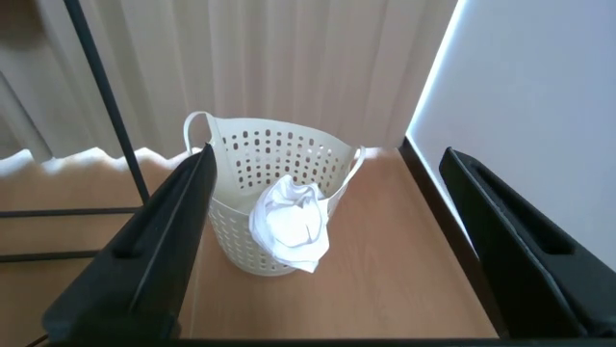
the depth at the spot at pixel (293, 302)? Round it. 0.87 m
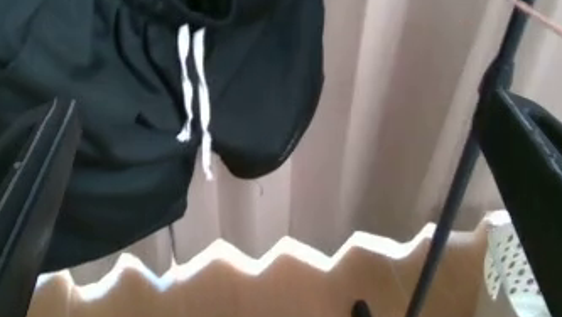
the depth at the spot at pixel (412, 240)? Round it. 1.50 m
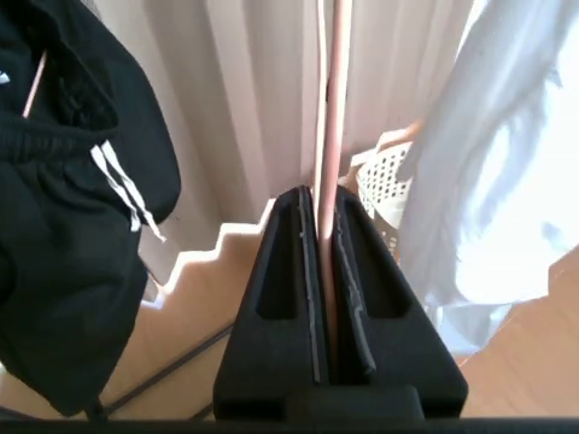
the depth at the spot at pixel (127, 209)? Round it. 0.49 m
